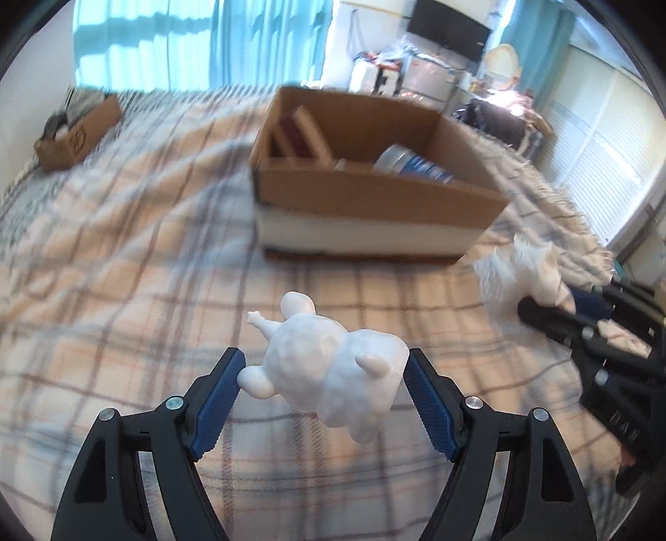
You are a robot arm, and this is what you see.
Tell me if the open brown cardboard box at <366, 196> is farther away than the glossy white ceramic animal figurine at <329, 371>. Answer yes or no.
yes
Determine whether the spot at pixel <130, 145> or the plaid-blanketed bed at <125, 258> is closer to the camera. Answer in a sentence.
Weighing the spot at pixel <130, 145> against the plaid-blanketed bed at <125, 258> for camera distance, the nearer is the plaid-blanketed bed at <125, 258>.
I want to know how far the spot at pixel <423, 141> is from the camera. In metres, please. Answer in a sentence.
From where the picture was taken, the spot at pixel <423, 141> is about 0.300 m away.
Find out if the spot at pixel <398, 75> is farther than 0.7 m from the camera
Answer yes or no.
yes
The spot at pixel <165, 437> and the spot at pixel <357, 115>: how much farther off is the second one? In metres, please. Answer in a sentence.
The depth gap between the spot at pixel <165, 437> and the farther spot at pixel <357, 115> is 0.219 m.
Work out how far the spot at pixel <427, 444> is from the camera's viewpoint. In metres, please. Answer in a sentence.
The spot at pixel <427, 444> appears at a camera distance of 0.149 m.
